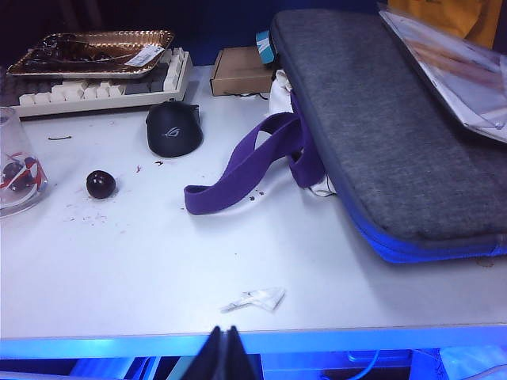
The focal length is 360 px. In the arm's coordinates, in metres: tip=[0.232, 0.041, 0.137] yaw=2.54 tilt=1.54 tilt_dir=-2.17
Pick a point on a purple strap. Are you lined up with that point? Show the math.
Purple strap: pixel (253, 166)
Where the gripper would land if lowered straight down: below the image
Error right in the image ≈ -0.008 m
Error up in the image ≈ 0.231 m
Image right, in the arm's axes = (cos(yaw), sin(yaw)) = (cos(2.54), sin(2.54)) = (-0.824, 0.566)
Image up, in the arm's axes = (-sin(yaw), cos(yaw)) = (-0.566, -0.824)
Move = error right * image right + error up * image up = -0.008 * (-0.824, 0.566) + 0.231 * (-0.566, -0.824) = (-0.124, -0.195) m
Goal = tip + move = (0.232, 0.041) + (-0.124, -0.195) = (0.108, -0.154) m
Distance to move = sqrt((-0.124)^2 + (-0.195)^2) = 0.231 m
Lined up (within 0.02 m)? 0.231 >= 0.02, so no
